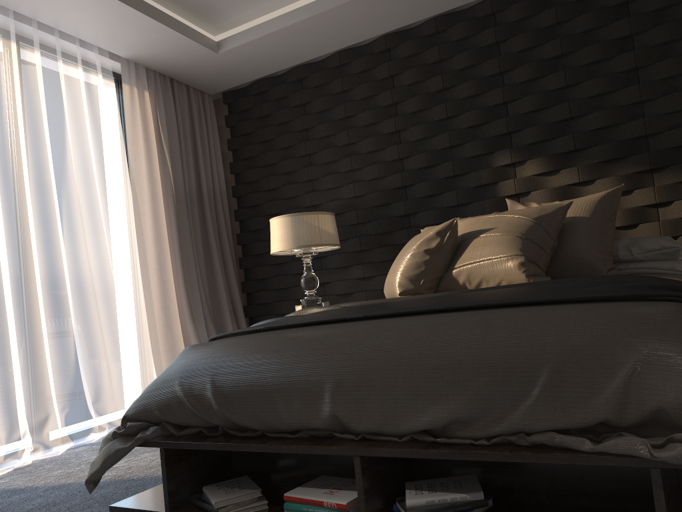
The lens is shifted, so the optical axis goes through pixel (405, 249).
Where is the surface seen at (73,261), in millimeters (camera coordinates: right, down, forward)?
(-2004, 65, 3537)

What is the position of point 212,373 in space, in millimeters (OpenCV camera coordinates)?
(-658, 419, 1992)

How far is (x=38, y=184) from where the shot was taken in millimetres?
3380

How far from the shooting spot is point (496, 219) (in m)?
2.84

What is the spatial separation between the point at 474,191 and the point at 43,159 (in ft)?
8.51

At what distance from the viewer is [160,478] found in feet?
8.24

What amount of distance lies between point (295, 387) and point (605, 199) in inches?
75.0

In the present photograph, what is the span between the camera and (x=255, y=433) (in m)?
1.89

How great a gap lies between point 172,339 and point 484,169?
2452 mm

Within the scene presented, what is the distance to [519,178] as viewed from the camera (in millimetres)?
3701

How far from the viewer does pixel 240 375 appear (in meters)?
1.92

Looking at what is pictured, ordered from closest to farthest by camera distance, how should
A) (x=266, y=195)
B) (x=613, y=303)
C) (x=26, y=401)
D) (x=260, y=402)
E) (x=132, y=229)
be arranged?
(x=613, y=303) < (x=260, y=402) < (x=26, y=401) < (x=132, y=229) < (x=266, y=195)

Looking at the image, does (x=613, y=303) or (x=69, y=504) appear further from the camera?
(x=69, y=504)

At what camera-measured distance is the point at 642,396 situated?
1.32m

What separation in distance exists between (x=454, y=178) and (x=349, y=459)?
7.72 feet

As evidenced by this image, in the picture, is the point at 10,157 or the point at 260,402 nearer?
the point at 260,402

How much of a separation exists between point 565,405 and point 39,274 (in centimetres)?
316

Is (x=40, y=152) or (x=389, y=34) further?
(x=389, y=34)

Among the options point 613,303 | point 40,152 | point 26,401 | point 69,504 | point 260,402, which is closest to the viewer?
point 613,303

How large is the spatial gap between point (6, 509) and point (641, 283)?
2.54 meters

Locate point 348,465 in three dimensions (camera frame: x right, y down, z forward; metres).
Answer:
(-0.19, 0.73, 2.00)

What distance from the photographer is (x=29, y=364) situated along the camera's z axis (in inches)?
125

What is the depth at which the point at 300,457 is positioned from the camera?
2.10 meters
